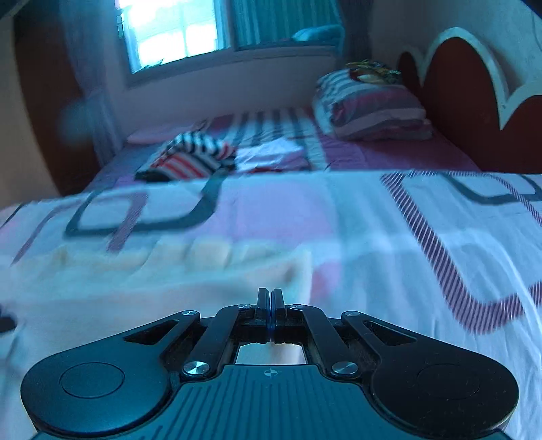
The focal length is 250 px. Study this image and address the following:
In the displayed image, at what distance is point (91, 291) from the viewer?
192 millimetres

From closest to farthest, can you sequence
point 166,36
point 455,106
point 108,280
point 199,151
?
point 108,280
point 199,151
point 455,106
point 166,36

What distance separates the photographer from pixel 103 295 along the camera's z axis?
0.188 meters

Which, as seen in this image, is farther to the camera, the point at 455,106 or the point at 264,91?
the point at 264,91

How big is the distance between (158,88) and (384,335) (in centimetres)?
188.9

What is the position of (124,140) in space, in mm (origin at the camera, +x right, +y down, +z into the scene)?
(-1127, -723, 1607)

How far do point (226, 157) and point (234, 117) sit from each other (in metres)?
0.899

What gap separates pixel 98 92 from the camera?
1.281m

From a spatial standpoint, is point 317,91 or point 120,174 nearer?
point 120,174

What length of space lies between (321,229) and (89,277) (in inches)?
9.36

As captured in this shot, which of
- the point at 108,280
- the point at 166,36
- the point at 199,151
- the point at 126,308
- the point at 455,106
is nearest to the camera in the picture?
the point at 126,308

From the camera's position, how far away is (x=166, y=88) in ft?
4.646

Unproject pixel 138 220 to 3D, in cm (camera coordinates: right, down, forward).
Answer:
(-15.8, -1.6, 27.2)

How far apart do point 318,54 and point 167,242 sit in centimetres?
166.1

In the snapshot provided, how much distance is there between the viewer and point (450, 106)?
2.884 ft

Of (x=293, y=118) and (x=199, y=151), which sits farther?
(x=293, y=118)

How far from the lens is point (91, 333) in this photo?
0.158 meters

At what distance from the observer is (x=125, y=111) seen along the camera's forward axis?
4.849ft

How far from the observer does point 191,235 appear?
9.45 inches

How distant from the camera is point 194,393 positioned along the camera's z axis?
4.6 centimetres

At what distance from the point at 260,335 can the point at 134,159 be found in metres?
1.414

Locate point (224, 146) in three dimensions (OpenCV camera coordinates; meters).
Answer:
(-0.153, -0.286, 0.775)

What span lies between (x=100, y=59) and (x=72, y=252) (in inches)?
73.62
